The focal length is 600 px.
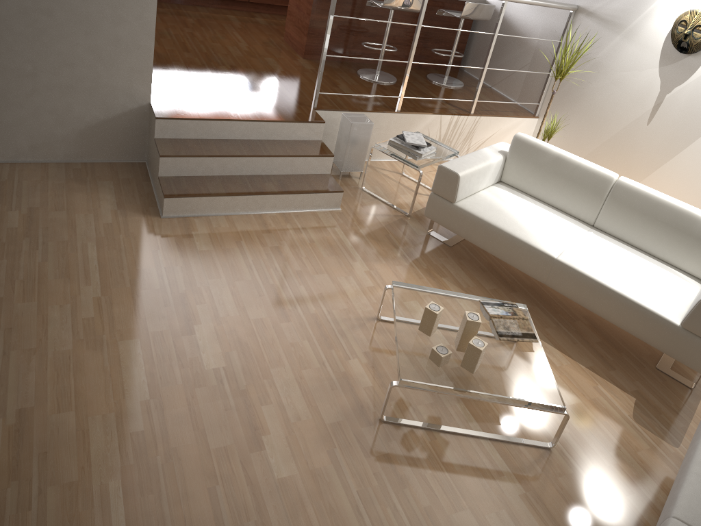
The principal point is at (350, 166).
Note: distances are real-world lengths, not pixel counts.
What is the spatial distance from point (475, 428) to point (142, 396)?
4.76 ft

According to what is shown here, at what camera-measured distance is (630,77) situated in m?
4.74

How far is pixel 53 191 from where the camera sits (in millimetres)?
3694

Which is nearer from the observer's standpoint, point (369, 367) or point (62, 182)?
point (369, 367)

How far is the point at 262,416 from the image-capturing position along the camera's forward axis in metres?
2.51

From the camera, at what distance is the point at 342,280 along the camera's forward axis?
3.47 meters

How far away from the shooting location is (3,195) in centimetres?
355

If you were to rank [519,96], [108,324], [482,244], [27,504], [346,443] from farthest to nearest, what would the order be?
[519,96], [482,244], [108,324], [346,443], [27,504]

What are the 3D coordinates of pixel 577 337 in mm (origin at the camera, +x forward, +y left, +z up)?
(3438, -1301, -976)

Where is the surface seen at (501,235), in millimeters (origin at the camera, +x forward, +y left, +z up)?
(3624, -913, -412)

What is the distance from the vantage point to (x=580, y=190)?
390 centimetres

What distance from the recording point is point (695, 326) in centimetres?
301

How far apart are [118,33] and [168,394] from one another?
2.32 metres

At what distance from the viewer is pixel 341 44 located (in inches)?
232

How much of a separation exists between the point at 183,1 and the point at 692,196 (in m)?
5.41

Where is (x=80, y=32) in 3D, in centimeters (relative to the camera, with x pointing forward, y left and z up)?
(370, 167, 83)

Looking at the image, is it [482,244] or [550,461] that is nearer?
[550,461]

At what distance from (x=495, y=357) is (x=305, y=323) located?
3.14 feet

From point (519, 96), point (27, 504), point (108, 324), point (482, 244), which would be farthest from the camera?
point (519, 96)

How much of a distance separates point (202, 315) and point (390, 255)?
4.28 ft

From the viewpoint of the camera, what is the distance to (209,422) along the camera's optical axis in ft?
7.95

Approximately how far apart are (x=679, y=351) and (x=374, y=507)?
6.04 feet

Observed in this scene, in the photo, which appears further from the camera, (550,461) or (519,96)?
(519,96)
